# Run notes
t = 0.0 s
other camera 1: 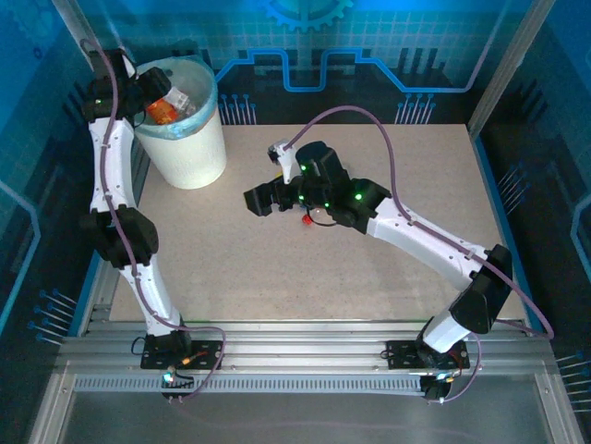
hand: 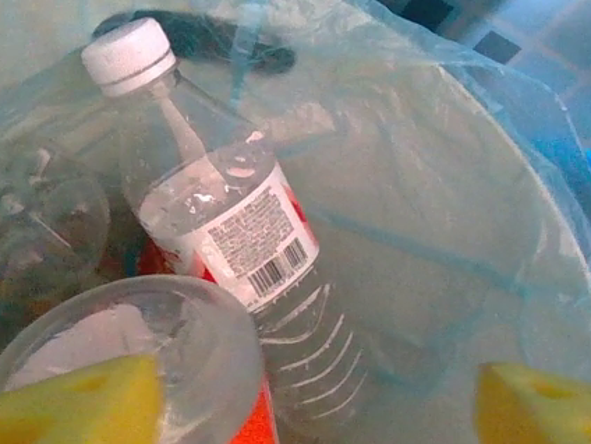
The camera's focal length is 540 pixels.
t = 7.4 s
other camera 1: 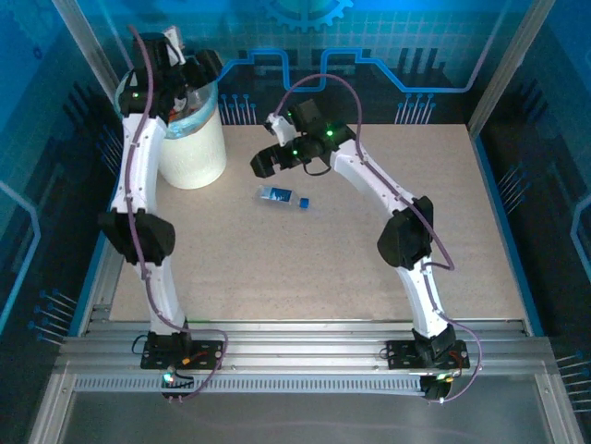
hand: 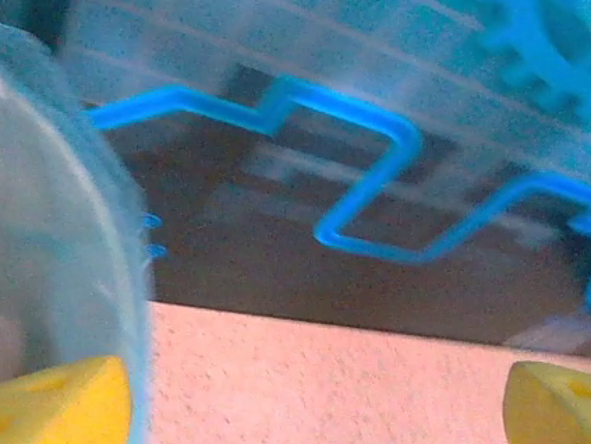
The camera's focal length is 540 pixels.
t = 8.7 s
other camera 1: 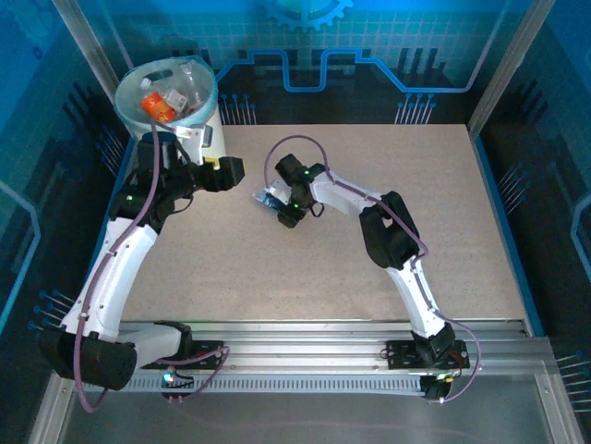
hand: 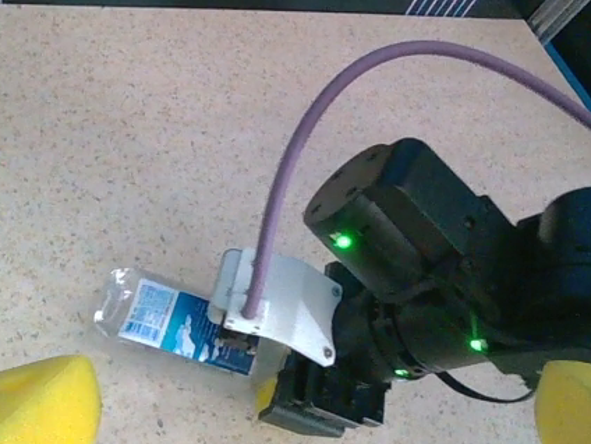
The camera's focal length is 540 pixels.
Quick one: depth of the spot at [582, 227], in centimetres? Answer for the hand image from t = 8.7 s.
23.2 cm
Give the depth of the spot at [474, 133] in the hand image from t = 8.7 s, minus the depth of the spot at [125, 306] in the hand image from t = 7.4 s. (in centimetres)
47.6 cm
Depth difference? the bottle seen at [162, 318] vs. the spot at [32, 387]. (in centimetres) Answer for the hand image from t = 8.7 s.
28.4 cm
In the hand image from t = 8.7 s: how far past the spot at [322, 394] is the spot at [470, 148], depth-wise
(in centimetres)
32.6 cm
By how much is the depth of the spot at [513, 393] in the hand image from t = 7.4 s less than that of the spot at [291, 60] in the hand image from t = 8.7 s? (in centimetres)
51.7 cm
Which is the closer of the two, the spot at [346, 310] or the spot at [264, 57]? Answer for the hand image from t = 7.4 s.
the spot at [264, 57]
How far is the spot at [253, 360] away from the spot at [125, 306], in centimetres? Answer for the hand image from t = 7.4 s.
36.6 cm
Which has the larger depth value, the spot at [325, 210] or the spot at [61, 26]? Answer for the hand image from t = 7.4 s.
the spot at [325, 210]
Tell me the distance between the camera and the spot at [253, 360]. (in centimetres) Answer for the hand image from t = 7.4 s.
54.0 cm
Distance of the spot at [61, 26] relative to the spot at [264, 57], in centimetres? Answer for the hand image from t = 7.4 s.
10.4 cm
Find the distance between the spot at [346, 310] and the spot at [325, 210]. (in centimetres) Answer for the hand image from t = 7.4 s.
19.2 cm
